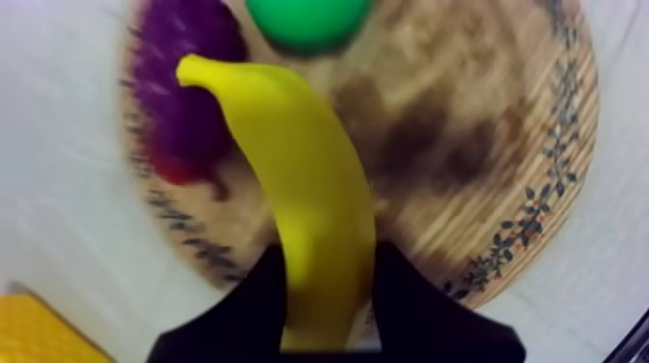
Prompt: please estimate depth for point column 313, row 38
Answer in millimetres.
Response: about 187 millimetres

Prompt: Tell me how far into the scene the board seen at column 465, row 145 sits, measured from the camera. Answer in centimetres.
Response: about 22.1 centimetres

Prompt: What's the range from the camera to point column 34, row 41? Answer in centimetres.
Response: about 26.5 centimetres

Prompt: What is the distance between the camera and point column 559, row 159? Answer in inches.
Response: about 8.0 inches

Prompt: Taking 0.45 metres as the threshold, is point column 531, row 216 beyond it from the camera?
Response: no

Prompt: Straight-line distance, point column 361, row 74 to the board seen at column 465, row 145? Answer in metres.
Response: about 0.078 metres

